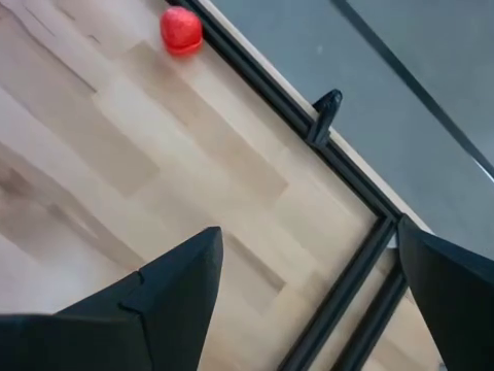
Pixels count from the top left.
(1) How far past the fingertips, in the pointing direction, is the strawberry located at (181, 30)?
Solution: 274 millimeters more.
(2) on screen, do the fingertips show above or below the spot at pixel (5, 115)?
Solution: The fingertips appear below the spot at pixel (5, 115) in the 2D image.
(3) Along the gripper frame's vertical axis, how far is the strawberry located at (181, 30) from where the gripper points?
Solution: 82 millimeters up.
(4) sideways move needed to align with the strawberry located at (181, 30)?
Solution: Roughly 120 millimeters left for the strawberry located at (181, 30).
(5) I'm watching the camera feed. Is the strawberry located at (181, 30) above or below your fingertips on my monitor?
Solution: The strawberry located at (181, 30) appears above the fingertips in the image.
